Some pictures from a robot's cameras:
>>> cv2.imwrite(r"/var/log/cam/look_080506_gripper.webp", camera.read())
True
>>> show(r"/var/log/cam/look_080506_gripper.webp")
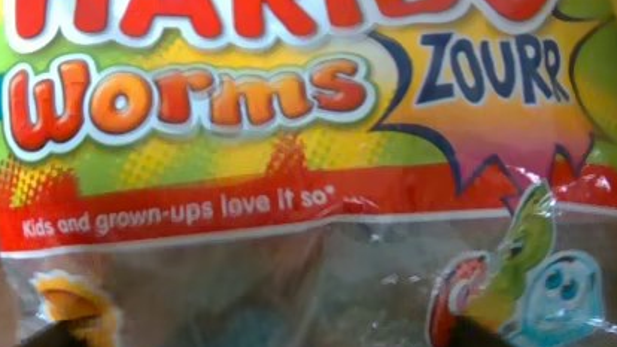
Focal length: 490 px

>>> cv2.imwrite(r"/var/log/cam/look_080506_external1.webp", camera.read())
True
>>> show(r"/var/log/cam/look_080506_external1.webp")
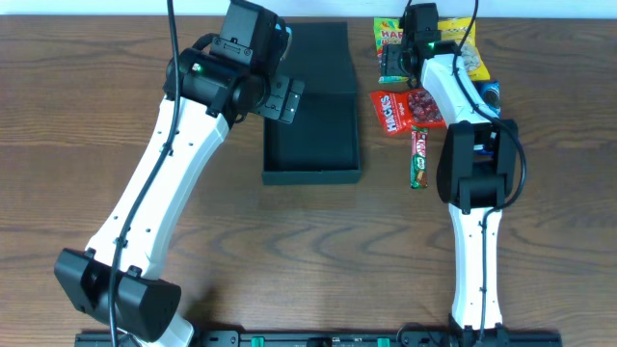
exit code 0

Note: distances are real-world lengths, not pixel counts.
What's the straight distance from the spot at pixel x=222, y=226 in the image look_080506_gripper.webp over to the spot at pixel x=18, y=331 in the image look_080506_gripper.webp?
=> Approximately 5.6 cm
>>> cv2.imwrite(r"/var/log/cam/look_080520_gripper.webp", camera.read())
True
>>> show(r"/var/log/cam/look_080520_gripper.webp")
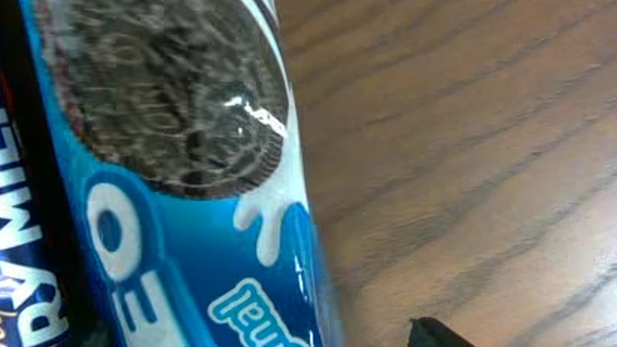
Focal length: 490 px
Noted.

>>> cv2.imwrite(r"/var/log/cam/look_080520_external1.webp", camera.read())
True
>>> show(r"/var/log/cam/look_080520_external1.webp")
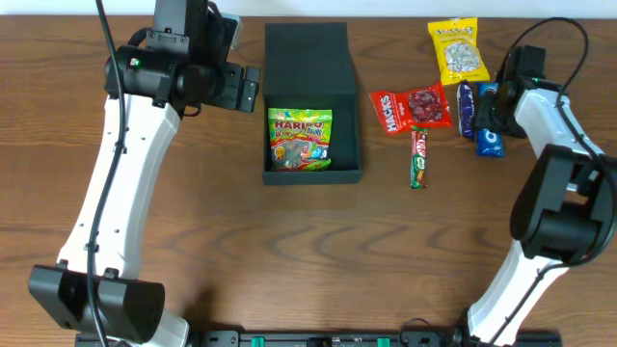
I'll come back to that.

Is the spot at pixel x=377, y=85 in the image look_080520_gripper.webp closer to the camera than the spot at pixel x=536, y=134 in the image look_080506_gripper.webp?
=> No
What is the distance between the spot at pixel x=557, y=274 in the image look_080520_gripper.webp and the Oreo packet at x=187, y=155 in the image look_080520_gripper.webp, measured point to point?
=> Approximately 11.6 cm
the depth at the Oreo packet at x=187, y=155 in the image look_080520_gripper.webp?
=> Approximately 7.0 cm
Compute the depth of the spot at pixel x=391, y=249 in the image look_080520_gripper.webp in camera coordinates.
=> Approximately 12.8 cm
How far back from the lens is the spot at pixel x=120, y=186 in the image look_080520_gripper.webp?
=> Approximately 6.9 cm
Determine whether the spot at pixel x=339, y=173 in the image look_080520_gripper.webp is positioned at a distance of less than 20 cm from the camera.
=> Yes
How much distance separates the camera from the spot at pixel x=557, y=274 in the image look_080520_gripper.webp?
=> Approximately 14.1 cm
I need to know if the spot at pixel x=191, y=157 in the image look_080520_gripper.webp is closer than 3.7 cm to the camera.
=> No
